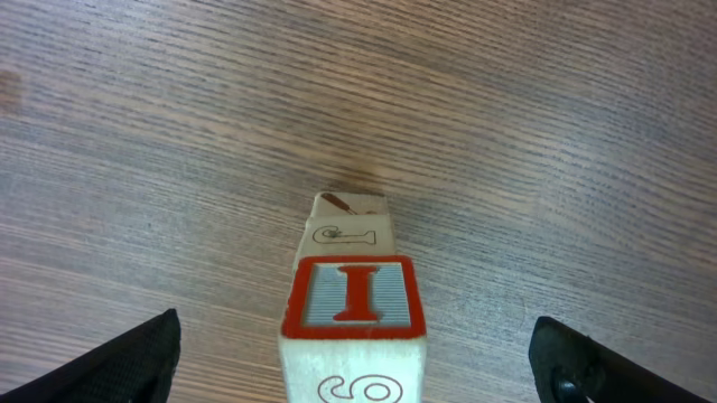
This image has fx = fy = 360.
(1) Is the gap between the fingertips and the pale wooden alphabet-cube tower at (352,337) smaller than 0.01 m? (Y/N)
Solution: N
